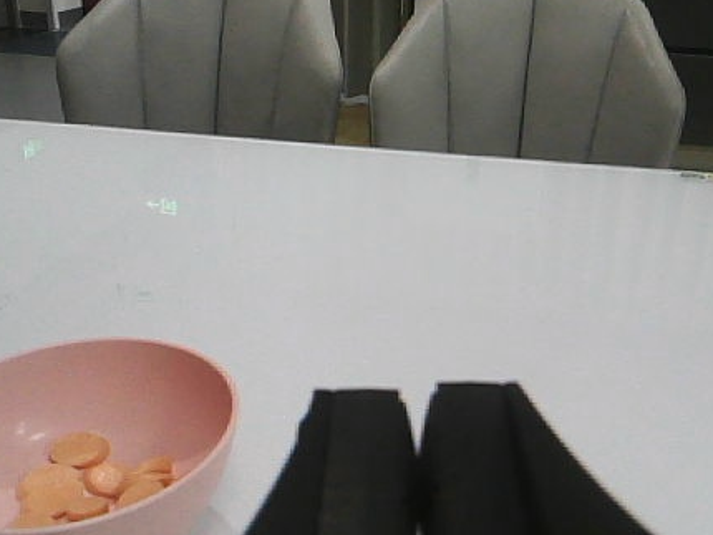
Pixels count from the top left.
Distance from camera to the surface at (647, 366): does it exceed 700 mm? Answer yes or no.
no
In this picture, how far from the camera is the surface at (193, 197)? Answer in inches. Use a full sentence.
The surface at (193, 197) has a depth from the camera of 29.9 in.
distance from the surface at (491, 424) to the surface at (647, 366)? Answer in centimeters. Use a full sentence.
From the surface at (491, 424) to the surface at (647, 366) it is 43.3 cm.
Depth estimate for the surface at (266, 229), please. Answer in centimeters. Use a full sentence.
Relative to the camera, the surface at (266, 229) sits at a depth of 69.7 cm.
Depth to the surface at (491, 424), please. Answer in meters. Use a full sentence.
The surface at (491, 424) sits 0.108 m from the camera.
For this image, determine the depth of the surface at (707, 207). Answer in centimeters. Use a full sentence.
The surface at (707, 207) has a depth from the camera of 76.2 cm.
